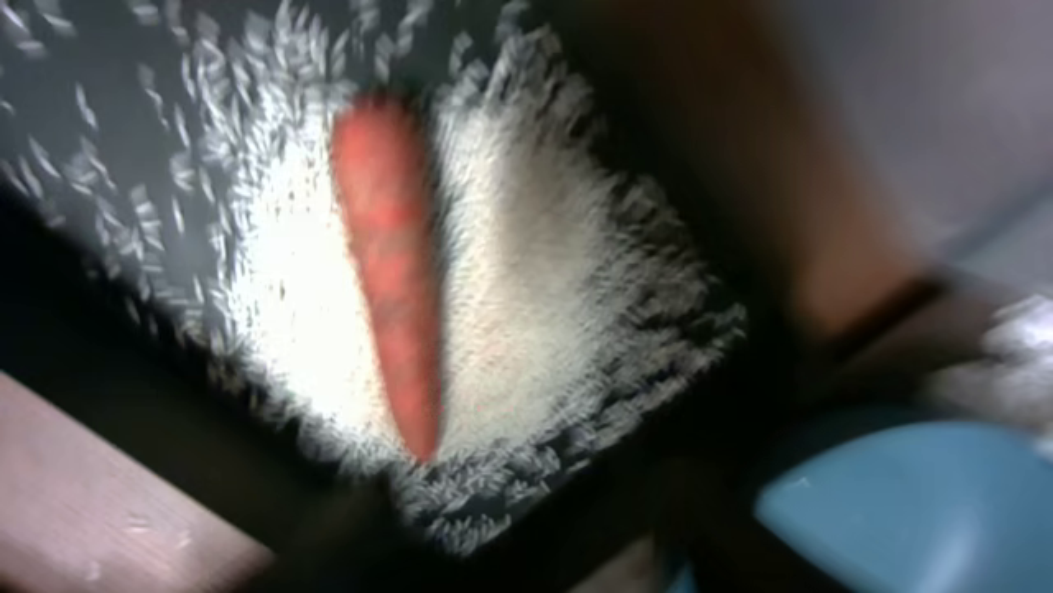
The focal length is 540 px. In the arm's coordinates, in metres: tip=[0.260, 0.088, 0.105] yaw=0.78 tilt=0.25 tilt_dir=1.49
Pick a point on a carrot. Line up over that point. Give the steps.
Carrot: pixel (379, 145)
Where the gripper would land: (471, 299)
Offset right in the picture ≈ -0.029 m
Offset up in the picture ≈ 0.056 m
Picture right, in the arm's axes = (cos(yaw), sin(yaw)) = (cos(0.78), sin(0.78)) = (0.711, 0.703)
Picture up, in the arm's axes = (-sin(yaw), cos(yaw)) = (-0.703, 0.711)
Move = offset right * picture right + offset up * picture up = -0.029 * (0.711, 0.703) + 0.056 * (-0.703, 0.711) = (-0.060, 0.019) m
Target = tip + move = (0.260, 0.088) + (-0.060, 0.019) = (0.200, 0.107) m
Length of the move = sqrt((-0.060)^2 + 0.019^2) = 0.063 m
Lined up before moving (within 0.02 m)? 0.063 >= 0.02, so no
